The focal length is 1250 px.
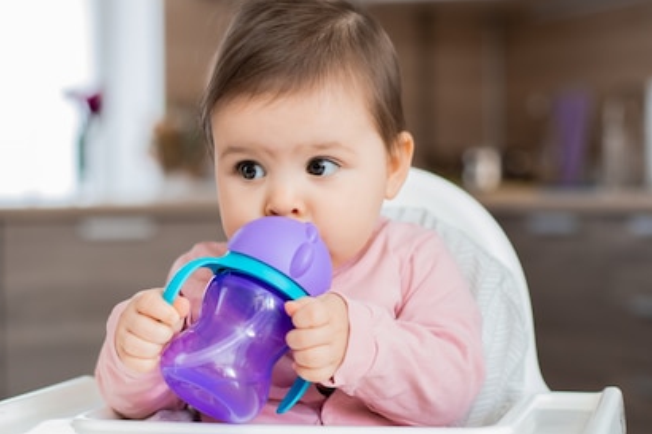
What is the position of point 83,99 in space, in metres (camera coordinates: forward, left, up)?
(3.32, 0.65, 0.31)

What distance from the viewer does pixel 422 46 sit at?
4076 mm

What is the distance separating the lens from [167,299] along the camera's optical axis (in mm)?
933

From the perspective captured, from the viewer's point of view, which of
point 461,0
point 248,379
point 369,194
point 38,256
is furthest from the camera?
point 461,0

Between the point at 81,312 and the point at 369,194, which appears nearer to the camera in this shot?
the point at 369,194

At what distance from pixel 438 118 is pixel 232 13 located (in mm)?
2966

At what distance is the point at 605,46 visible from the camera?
3.69 m

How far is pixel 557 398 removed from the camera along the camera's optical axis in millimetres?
1098

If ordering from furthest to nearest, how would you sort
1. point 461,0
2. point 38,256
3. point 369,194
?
point 461,0
point 38,256
point 369,194

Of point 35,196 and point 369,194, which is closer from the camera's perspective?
point 369,194

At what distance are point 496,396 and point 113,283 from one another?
78.9 inches

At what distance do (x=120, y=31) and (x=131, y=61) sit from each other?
0.12 metres

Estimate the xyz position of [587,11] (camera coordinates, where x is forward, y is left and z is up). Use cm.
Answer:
(375, -78, 61)

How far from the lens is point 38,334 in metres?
3.05

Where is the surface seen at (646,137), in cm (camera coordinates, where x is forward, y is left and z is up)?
(352, -90, 22)

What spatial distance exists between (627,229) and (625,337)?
0.81 ft

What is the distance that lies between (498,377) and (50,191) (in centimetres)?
287

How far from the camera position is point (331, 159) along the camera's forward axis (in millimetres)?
1087

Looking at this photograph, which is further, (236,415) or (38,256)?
(38,256)

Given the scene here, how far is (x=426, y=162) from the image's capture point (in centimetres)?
405

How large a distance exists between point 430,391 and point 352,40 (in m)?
0.32

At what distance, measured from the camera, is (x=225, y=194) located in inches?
43.0

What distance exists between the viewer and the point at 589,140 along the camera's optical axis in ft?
12.1
